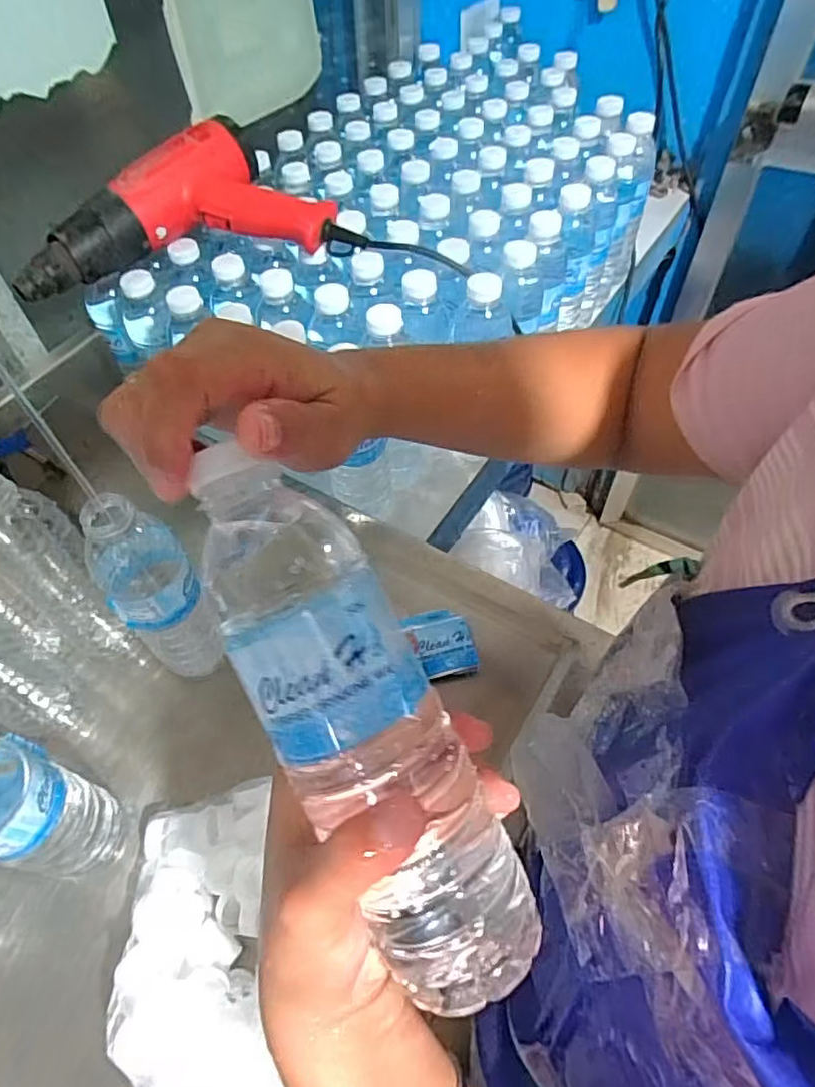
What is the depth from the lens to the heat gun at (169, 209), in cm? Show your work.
Edges: (15, 278), (337, 220)
Physical span parallel to the image plane: about 31.8 cm
Span in pixels = sqrt((337 - 15)^2 + (278 - 220)^2) = 327 px
Focal length: about 610 px
Depth = focal length * physical span / span in pixels = 610 * 31.8 / 327 = 59.3 cm
